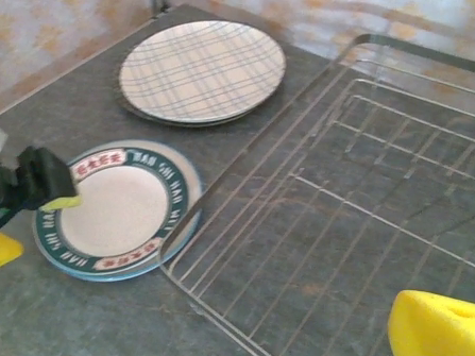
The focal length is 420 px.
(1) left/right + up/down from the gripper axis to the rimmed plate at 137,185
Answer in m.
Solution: left 0.055 and down 0.189
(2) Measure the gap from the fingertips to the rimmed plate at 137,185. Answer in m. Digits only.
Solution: 0.433
